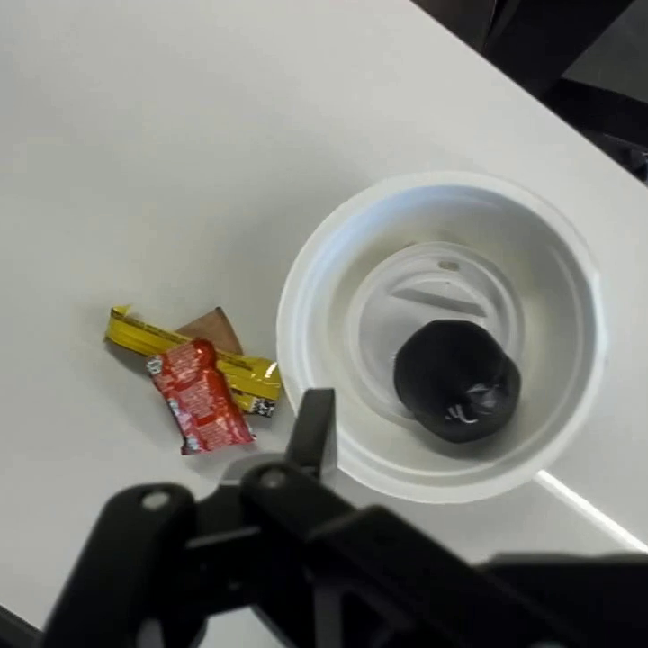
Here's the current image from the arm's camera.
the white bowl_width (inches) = 5.8
